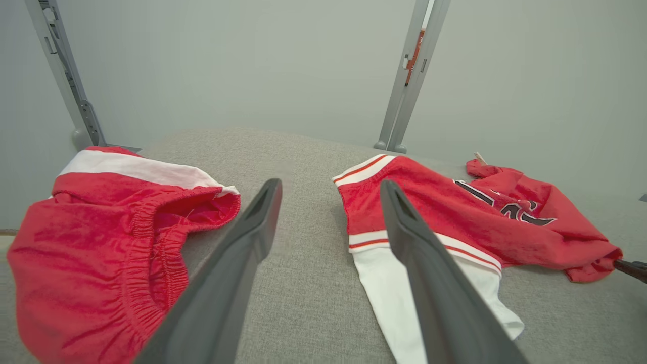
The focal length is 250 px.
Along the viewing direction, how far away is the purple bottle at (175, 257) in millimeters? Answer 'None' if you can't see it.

None

depth from camera for the spot at pixel (322, 255)
In millimeters, please.

~245 millimeters

what is distance of the red jersey garment at (455, 217) to the camera
In millimeters, please. Answer 'None' if you can't see it.

~244 millimeters

From this vantage point, how far off is the spot at pixel (527, 260) in millimeters?

~247 millimeters

